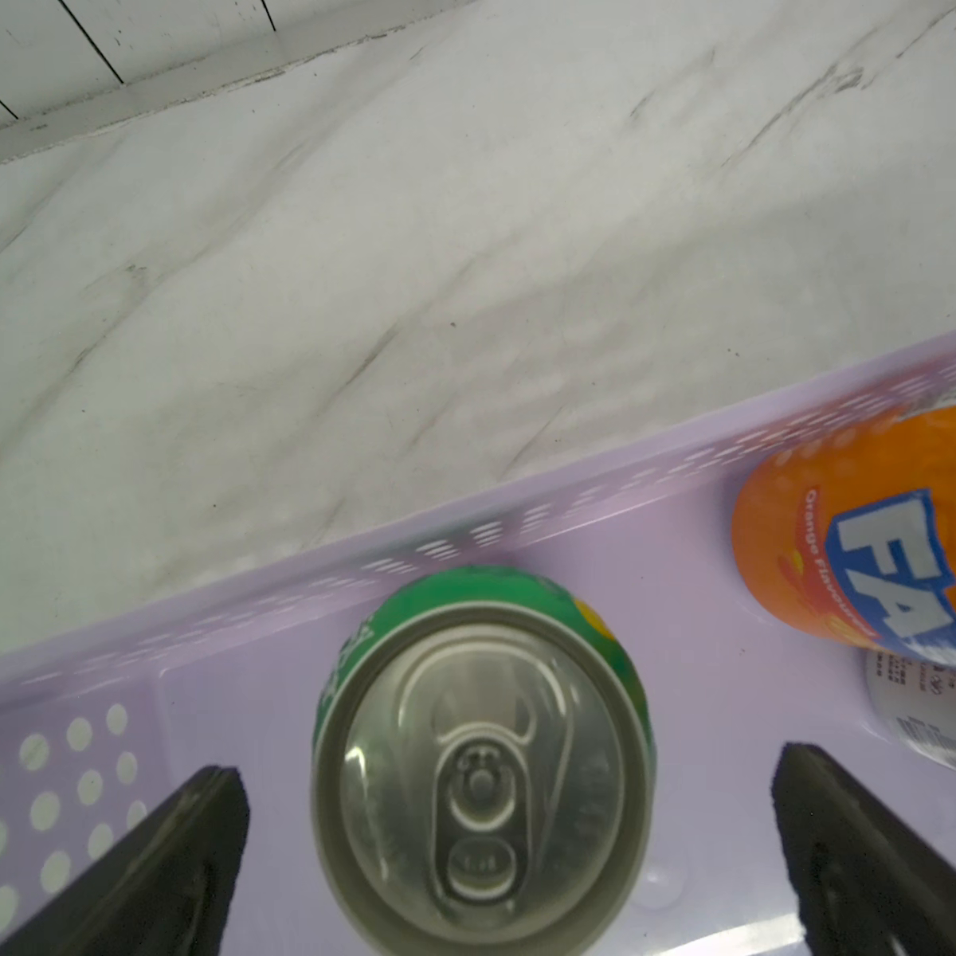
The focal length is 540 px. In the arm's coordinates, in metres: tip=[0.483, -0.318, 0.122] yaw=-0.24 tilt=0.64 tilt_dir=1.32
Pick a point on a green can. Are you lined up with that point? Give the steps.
Green can: pixel (480, 794)
Where the gripper would land if lowered straight down: (478, 782)
Error right in the image ≈ 0.000 m
Error up in the image ≈ 0.002 m
Image right, in the arm's axes = (cos(yaw), sin(yaw)) = (cos(-0.24), sin(-0.24)) = (0.971, -0.238)
Image up, in the arm's axes = (-sin(yaw), cos(yaw)) = (0.238, 0.971)
Move = error right · image right + error up · image up = 0.000 · (0.971, -0.238) + 0.002 · (0.238, 0.971) = (0.000, 0.002) m
Goal = tip + move = (0.483, -0.318) + (0.000, 0.002) = (0.483, -0.316) m
Distance to move = √(0.000² + 0.002²) = 0.002 m
Lined up (within 0.02 m)? 0.002 < 0.02, so yes
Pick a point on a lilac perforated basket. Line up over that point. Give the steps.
Lilac perforated basket: pixel (29, 751)
Where the gripper would land if lowered straight down: (478, 782)
Error right in the image ≈ -0.117 m
Error up in the image ≈ -0.008 m (as if seen from straight overhead; perspective puts the point's pixel above the landing spot)
Image right, in the arm's axes = (cos(yaw), sin(yaw)) = (cos(-0.24), sin(-0.24)) = (0.971, -0.238)
Image up, in the arm's axes = (-sin(yaw), cos(yaw)) = (0.238, 0.971)
Move = error right · image right + error up · image up = -0.117 · (0.971, -0.238) + (-0.008) · (0.238, 0.971) = (-0.116, 0.020) m
Goal = tip + move = (0.483, -0.318) + (-0.116, 0.020) = (0.367, -0.298) m
Distance to move = √((-0.116)² + 0.020²) = 0.118 m
Already lined up (within 0.02 m)? 0.118 ≥ 0.02, so no
